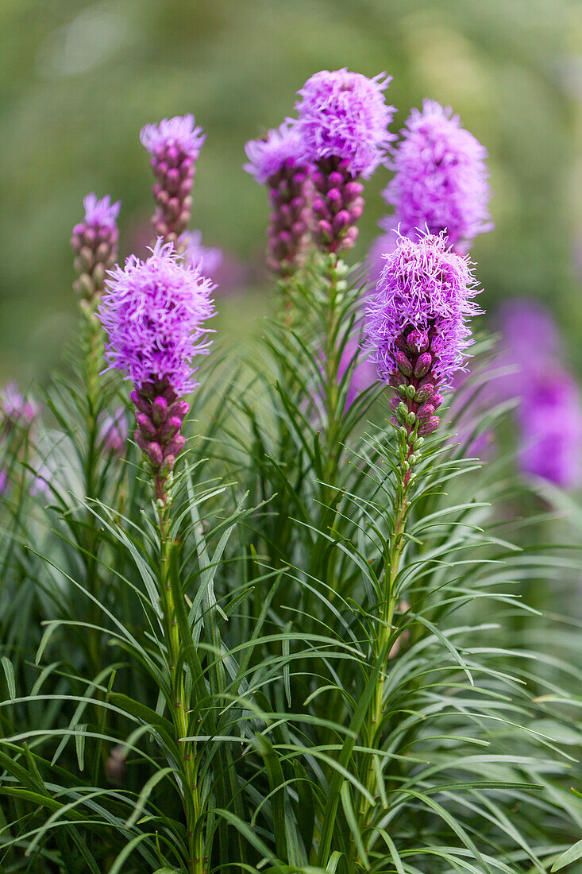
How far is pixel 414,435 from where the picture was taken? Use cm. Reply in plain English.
In this image, the depth of pixel 414,435 is roughly 35.8 centimetres.
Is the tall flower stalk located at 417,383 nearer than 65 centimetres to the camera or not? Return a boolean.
true
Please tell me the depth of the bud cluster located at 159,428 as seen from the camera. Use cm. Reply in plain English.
The camera sees the bud cluster located at 159,428 at a depth of 35.8 centimetres.
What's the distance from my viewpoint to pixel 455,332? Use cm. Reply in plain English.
The distance between the lens and pixel 455,332 is 35.5 centimetres.
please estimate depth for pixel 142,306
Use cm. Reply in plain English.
Pixel 142,306 lies at roughly 34.1 centimetres from the camera.
